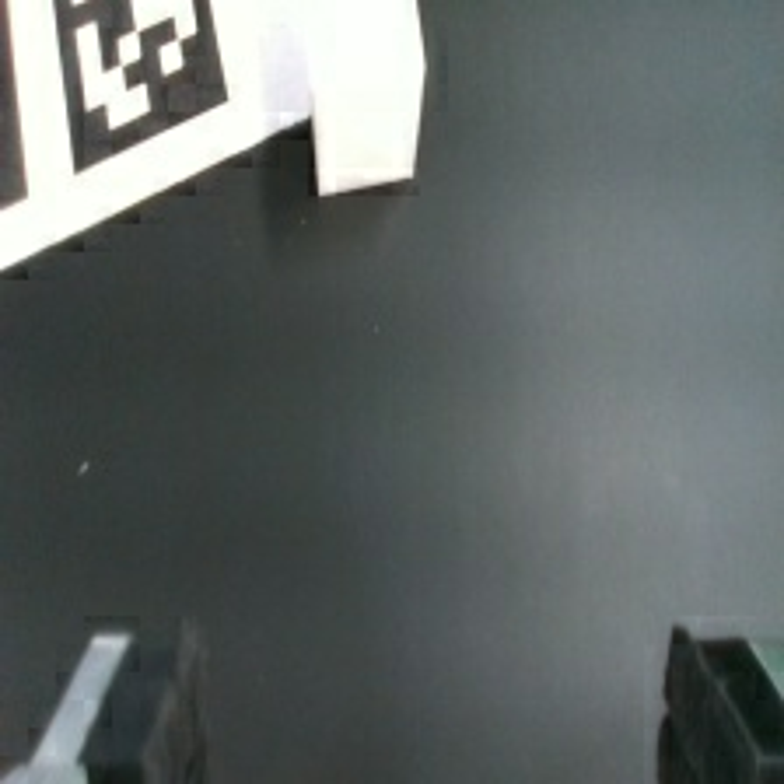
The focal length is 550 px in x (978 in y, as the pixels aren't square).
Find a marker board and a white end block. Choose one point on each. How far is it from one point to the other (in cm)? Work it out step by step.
Marker board: at (106, 106), depth ~ 17.4 cm
White end block: at (369, 124), depth ~ 15.6 cm
Gap in the image plane ~ 8.3 cm
Depth gap = 17.4 - 15.6 = 1.8 cm
Total distance = sqrt(gap in the image plane**2 + depth gap**2) = sqrt(8.3**2 + 1.8**2) = 8.5 cm
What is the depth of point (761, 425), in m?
0.165
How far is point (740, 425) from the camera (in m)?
0.165
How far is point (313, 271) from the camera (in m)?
0.167
